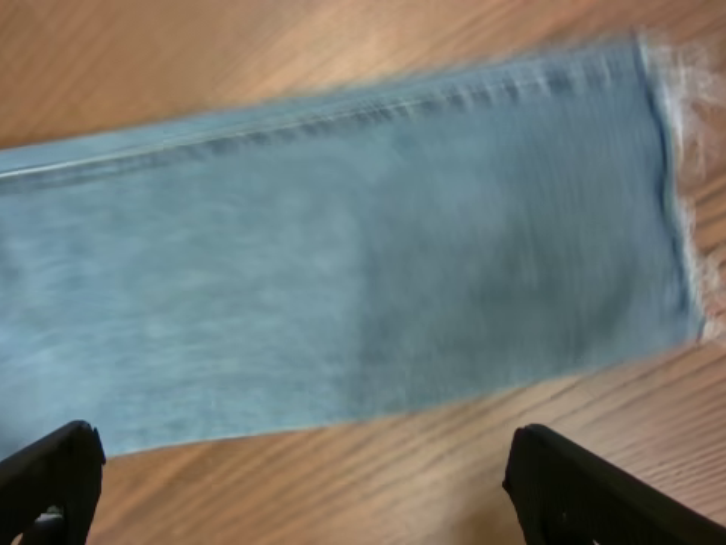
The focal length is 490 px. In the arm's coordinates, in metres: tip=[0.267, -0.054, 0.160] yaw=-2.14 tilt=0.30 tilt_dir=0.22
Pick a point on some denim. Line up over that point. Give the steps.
Denim: at (354, 255)
Where the gripper would land: (374, 267)
Offset right in the image ≈ -0.011 m
Offset up in the image ≈ 0.006 m
Image right, in the arm's axes = (cos(yaw), sin(yaw)) = (cos(-2.14), sin(-2.14)) = (-0.539, -0.842)
Image up, in the arm's axes = (-sin(yaw), cos(yaw)) = (0.842, -0.539)
Move = offset right × image right + offset up × image up = -0.011 × (-0.539, -0.842) + 0.006 × (0.842, -0.539) = (0.011, 0.006) m
Goal = tip + move = (0.267, -0.054) + (0.011, 0.006) = (0.278, -0.048) m
Length of the move = √(0.011² + 0.006²) = 0.013 m
Lined up to begin with (within 0.02 m)? 0.013 < 0.02, so yes
